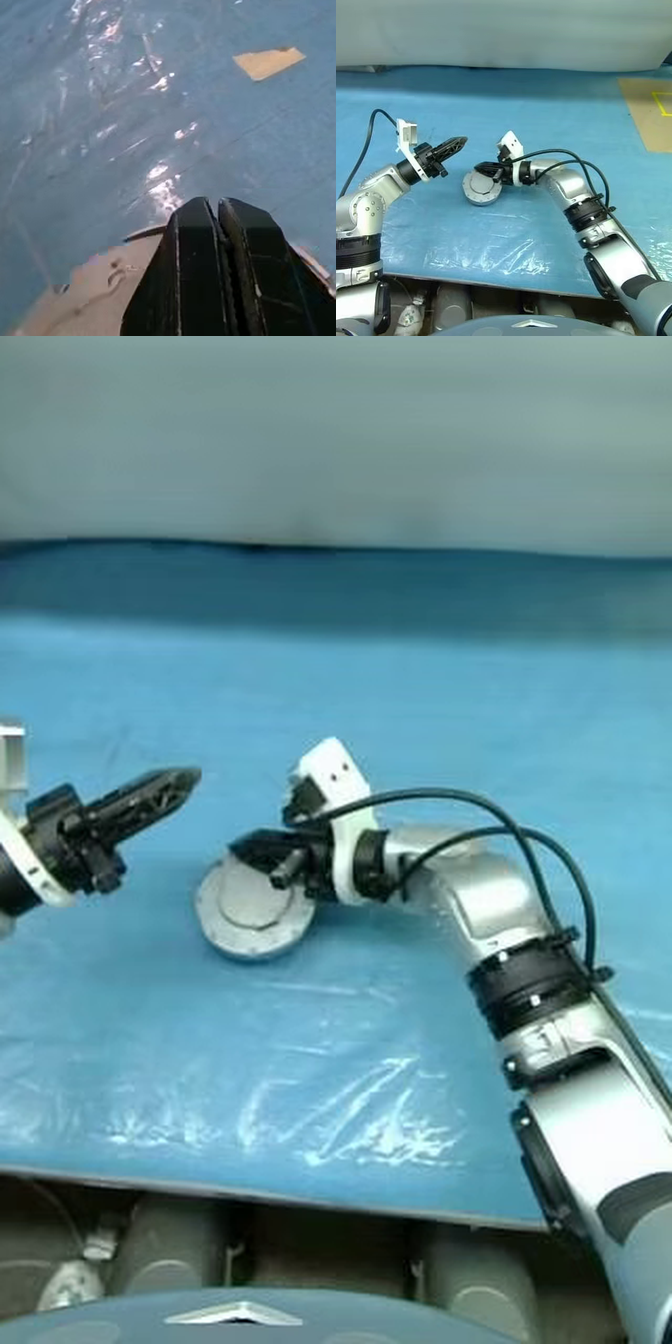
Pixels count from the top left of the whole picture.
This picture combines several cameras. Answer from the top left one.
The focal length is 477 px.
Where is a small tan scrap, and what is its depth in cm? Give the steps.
Location: (268, 63)
Opposite edges: (241, 68), (301, 60)
Apparent size = sqrt((301 - 241)^2 + (68 - 60)^2) = 61 px
Actual size: about 2.7 cm
Depth = focal length * actual size / apparent size = 477 * 2.7 / 61 = 21.1 cm
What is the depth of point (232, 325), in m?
0.064
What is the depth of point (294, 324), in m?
0.063
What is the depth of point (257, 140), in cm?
19.0
